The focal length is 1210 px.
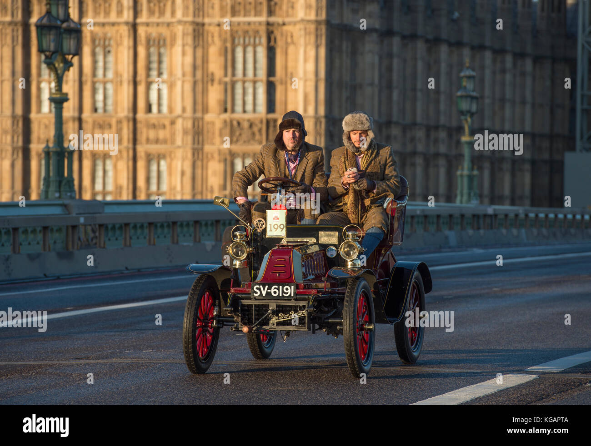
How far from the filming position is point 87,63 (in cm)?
4600

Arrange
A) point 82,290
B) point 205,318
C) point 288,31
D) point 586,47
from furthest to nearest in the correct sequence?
point 586,47 → point 288,31 → point 82,290 → point 205,318

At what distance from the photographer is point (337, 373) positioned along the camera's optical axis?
9.27 metres

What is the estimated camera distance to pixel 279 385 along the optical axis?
8.62m

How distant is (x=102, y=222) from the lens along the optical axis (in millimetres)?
20625

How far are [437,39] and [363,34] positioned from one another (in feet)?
35.3

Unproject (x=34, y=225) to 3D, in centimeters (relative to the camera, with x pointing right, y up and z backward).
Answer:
(-411, -3, -1897)

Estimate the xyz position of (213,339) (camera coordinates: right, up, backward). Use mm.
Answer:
(-627, -896, -9273)

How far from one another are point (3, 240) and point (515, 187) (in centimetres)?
5068

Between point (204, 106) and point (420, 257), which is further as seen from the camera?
point (204, 106)

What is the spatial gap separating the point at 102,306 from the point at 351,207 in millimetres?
5614

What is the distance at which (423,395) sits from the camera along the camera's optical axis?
8211 mm

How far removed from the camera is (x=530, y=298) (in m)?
16.1

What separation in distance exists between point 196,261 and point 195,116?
22.7 m

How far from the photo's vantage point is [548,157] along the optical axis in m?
69.1

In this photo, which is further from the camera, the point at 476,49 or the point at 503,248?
the point at 476,49

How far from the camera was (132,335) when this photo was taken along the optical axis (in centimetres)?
1168

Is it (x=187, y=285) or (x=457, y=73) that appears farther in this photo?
(x=457, y=73)

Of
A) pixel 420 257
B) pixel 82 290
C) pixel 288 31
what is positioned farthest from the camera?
pixel 288 31

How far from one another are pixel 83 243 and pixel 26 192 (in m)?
26.9

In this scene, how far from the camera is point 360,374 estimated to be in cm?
879

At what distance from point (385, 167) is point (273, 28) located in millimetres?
35550

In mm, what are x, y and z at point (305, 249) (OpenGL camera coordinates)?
(74, -197, -9117)
